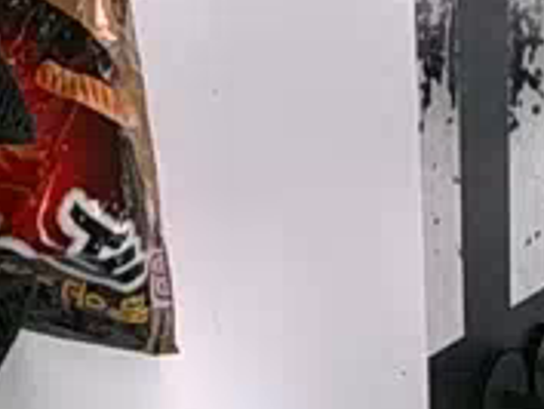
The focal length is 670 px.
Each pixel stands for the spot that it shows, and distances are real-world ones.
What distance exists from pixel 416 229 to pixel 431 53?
4.887 feet

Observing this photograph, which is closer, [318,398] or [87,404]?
[87,404]

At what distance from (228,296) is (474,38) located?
188.0 cm

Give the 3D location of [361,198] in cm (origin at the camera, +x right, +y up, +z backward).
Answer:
(6.1, 0.4, -46.7)

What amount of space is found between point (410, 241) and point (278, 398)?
16.9cm

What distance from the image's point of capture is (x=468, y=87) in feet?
6.76

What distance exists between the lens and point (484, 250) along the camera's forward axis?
220.1cm

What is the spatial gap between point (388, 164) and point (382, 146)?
15 millimetres

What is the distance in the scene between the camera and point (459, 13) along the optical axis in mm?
1993

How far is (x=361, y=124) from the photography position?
46.4 cm

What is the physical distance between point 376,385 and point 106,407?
231mm

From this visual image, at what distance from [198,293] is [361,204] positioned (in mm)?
151

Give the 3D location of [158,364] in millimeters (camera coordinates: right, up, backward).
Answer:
(-61, -85, -352)

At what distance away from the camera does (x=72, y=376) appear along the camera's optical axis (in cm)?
31.6

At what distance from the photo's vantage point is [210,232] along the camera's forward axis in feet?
1.22

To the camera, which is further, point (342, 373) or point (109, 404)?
point (342, 373)

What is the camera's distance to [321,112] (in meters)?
0.43

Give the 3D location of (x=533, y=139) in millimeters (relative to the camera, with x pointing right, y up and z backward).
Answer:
(926, 229, -2405)

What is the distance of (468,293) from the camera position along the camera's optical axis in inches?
84.86

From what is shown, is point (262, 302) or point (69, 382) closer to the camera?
point (69, 382)

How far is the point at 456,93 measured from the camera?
78.95 inches
